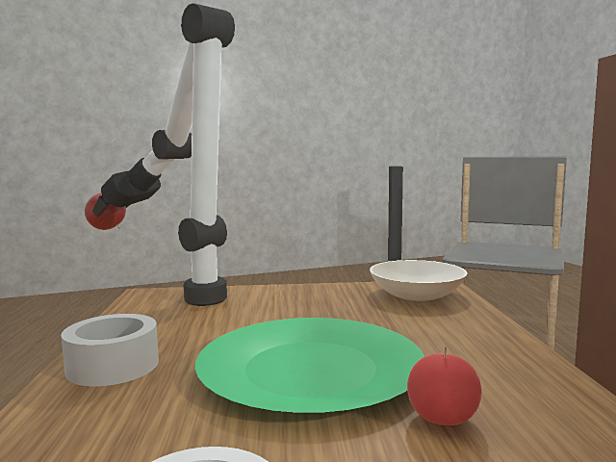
Is distance camera to pixel (534, 381) smaller than 0.24 m?
no
In this photo, does the bowl at (418, 274) lie less than 0.7 m from the point the shot was taken from?
no
What depth would a depth sensor at the camera report for pixel (139, 380)? Answer in metres. Number only.
0.578
What's the z-distance of pixel (464, 377) from the camera? Answer in metres. Number only.
0.458
Distance to pixel (549, 365) exceeds distance to pixel (426, 358) by how much? Answer in metres. Number only.
0.121
